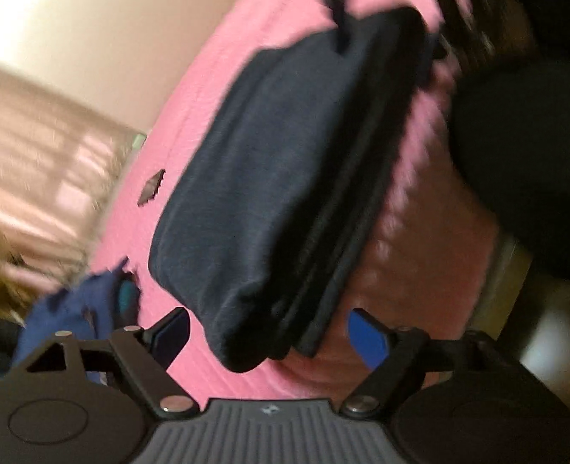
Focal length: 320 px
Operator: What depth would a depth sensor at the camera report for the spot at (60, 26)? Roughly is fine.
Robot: 3 ft.
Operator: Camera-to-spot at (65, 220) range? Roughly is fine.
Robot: 6 ft.
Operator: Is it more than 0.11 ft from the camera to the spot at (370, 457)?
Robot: Yes.
